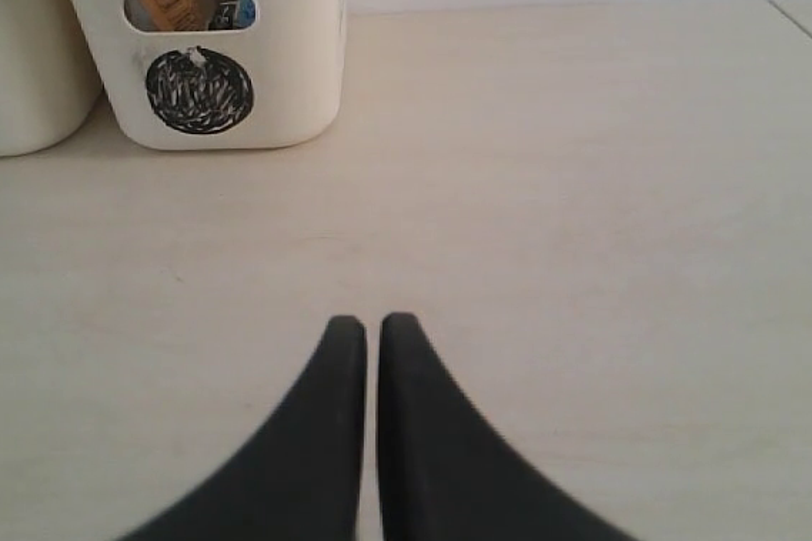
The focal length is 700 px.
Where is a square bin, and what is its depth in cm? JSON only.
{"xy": [10, 73], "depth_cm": 45.1}
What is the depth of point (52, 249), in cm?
41.1
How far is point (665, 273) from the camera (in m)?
0.37
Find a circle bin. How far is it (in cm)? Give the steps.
Position in the image: (286, 59)
Endpoints: (76, 6), (344, 6)
Span in the image = 344 - 76 = 268 px
Real span ≈ 16.4 cm
Distance from the camera = focal length * real span / span in the image = 700 * 16.4 / 268 = 42.8 cm
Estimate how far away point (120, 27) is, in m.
0.42
